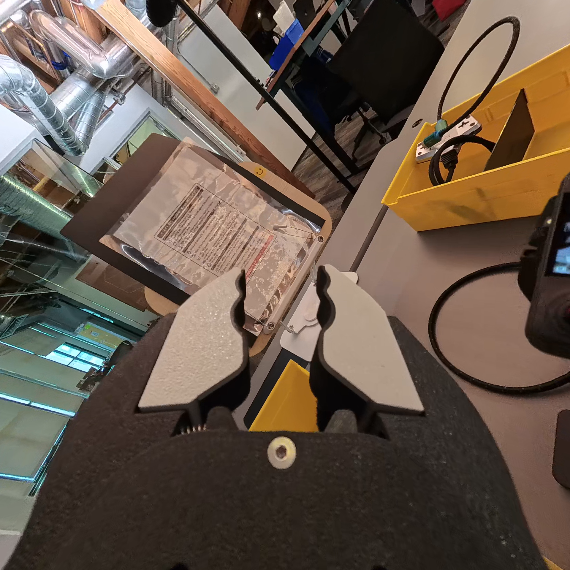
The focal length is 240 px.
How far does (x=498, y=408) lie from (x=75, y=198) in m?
6.30

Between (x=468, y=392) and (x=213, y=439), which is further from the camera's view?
(x=468, y=392)

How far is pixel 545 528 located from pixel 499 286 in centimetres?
24.0

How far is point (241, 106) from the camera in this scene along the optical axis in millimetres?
4703

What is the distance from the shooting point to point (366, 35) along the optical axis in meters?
1.17

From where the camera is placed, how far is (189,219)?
43.0cm

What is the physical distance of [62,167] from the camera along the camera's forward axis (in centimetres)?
241.7

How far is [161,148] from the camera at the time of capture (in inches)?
19.79

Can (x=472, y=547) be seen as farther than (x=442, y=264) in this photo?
No

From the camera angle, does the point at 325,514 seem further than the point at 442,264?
No

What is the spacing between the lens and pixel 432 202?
39.1 centimetres

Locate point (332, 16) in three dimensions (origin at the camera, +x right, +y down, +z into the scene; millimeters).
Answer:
(406, -2301, 2051)

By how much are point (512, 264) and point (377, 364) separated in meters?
0.36

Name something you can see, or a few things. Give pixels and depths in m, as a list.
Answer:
- silver box [466, 126]: 0.404 m
- bagged sheet [215, 234]: 0.439 m
- yellow bin [462, 200]: 0.363 m

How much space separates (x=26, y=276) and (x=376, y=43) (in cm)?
691.2

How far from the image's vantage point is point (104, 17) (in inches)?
86.29

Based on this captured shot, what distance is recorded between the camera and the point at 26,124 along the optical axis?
1943mm

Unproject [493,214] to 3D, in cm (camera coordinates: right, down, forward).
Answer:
(31.4, -10.6, 36.0)
